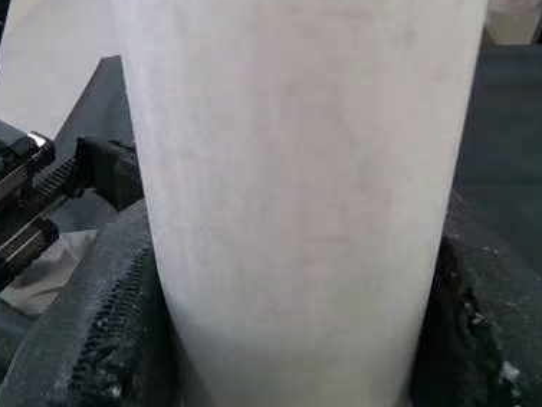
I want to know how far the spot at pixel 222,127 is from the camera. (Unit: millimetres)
53 mm
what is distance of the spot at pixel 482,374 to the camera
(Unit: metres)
0.064 m
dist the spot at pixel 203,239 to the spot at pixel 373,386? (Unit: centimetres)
2.9 cm
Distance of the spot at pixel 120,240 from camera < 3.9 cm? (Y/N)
N
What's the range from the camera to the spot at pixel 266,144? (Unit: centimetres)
5.3 cm
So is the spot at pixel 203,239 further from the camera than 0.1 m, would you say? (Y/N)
N
